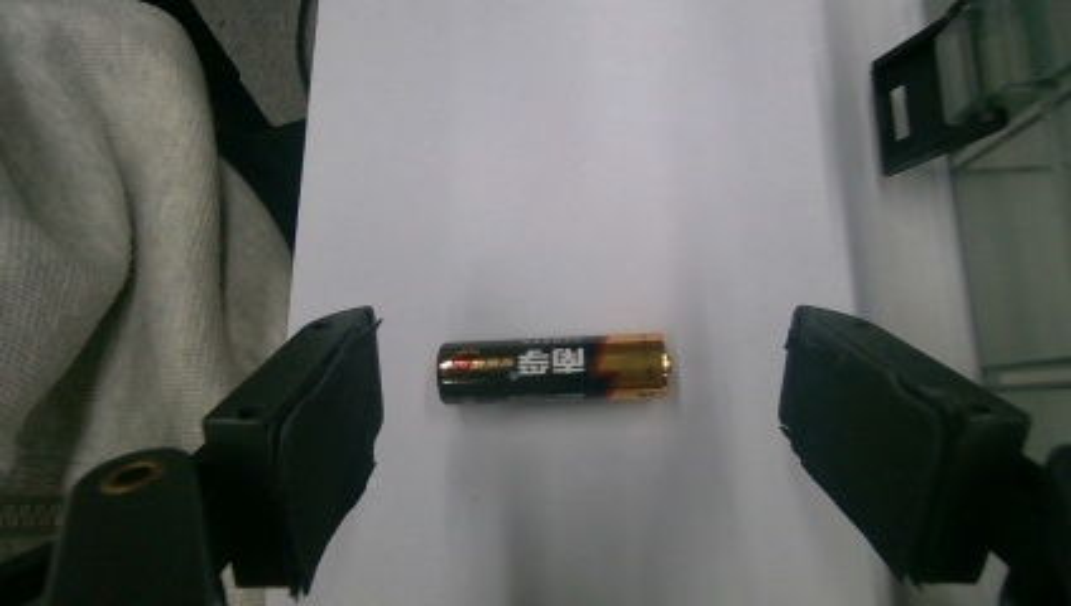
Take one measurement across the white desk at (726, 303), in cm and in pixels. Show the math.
Actual size ≈ 15.9 cm
Edge pixels: (294, 303), (963, 303)
Size in pixels = 963 − 294 = 669 px
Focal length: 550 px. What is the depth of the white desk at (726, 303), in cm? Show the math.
Depth = focal length × actual size / size in pixels = 550 × 15.9 / 669 = 13.1 cm
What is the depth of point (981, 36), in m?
0.10
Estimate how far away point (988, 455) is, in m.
0.06
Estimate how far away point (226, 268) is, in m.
0.20
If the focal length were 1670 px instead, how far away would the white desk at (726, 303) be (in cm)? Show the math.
Depth = focal length × actual size / size in pixels = 1670 × 15.9 / 669 = 39.7 cm
